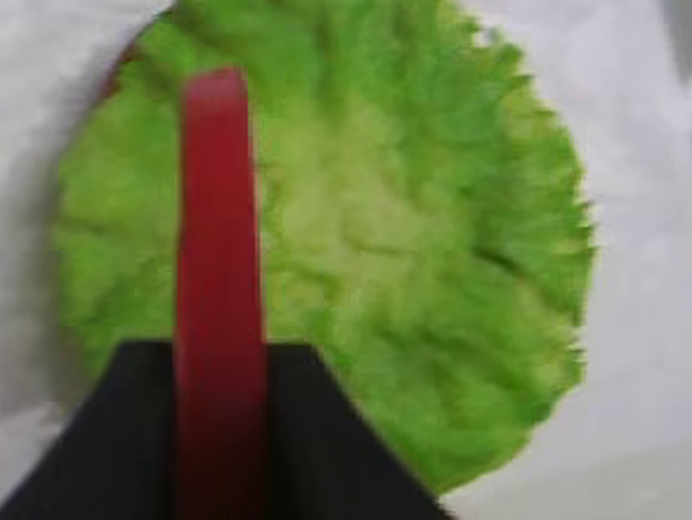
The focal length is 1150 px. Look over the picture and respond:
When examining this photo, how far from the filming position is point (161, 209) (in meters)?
0.227

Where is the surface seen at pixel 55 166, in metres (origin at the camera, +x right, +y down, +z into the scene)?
(-0.062, -0.020, 0.240)

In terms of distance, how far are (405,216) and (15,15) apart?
9.4 centimetres

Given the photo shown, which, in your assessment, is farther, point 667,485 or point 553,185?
point 667,485

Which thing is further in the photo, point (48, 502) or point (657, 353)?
point (657, 353)

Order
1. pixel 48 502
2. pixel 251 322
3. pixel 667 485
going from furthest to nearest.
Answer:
pixel 667 485 → pixel 251 322 → pixel 48 502

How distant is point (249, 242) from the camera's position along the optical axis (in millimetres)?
109

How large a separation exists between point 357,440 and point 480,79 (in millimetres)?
169

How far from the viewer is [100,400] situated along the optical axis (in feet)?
0.332

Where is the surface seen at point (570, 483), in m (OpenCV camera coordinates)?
(0.049, 0.049, 0.272)

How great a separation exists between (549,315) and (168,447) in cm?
16.1

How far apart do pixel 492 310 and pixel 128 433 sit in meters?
0.161

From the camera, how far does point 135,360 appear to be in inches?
4.36

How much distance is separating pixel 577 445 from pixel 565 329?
0.034m

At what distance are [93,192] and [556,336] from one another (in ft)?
0.334

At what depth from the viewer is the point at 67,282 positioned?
218mm

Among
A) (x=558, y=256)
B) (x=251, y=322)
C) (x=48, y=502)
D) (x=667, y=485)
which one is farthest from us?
(x=667, y=485)

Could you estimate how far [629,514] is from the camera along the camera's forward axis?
0.907 feet

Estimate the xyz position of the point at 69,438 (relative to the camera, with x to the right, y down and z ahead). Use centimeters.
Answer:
(-2.3, 1.5, 9.4)

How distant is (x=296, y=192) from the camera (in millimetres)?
237

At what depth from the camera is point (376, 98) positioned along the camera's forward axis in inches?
9.71

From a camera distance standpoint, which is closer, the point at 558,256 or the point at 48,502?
the point at 48,502

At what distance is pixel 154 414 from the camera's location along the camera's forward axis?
0.326 feet
